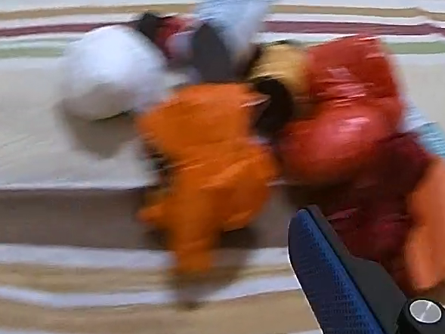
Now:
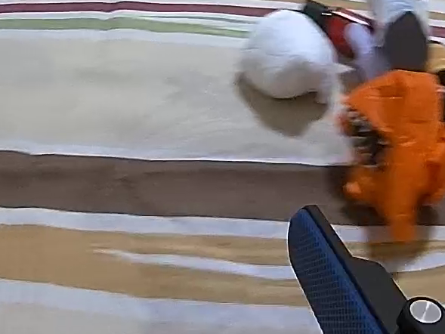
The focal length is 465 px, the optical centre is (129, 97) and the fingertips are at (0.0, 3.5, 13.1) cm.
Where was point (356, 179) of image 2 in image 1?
[159, 202]
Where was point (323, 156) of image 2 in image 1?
[133, 177]
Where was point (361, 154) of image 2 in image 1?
[163, 176]
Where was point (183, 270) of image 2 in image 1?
out of view
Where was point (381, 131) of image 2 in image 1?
[168, 154]
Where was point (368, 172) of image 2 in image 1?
[166, 195]
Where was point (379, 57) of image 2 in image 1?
[194, 68]
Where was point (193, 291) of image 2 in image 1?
out of view
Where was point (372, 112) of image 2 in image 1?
[162, 133]
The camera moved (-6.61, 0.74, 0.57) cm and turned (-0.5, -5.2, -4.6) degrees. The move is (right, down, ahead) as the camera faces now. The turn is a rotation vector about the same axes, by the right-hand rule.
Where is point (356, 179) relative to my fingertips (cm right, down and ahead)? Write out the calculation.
Match in image 1: (159, 202)
Lens distortion: too large to triangulate
Depth by eye ≈ 16.0 cm
Right of the camera ≈ 8.7 cm
Down from the camera ≈ 3.1 cm
From the fingertips = (right, down, depth) - fingertips = (8.7, 3.1, 16.0) - (0.0, 3.5, 13.1) = (8.7, -0.4, 2.9) cm
Would closing now pinch that exact spot? no
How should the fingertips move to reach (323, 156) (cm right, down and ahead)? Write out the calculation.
Match in image 1: (133, 177)
Lens distortion: too large to triangulate
Depth by eye ≈ 18.5 cm
Right of the camera ≈ 8.3 cm
Down from the camera ≈ 2.5 cm
From the fingertips = (right, down, depth) - fingertips = (8.3, 2.5, 18.5) - (0.0, 3.5, 13.1) = (8.3, -1.0, 5.4) cm
Would closing now pinch that exact spot? no
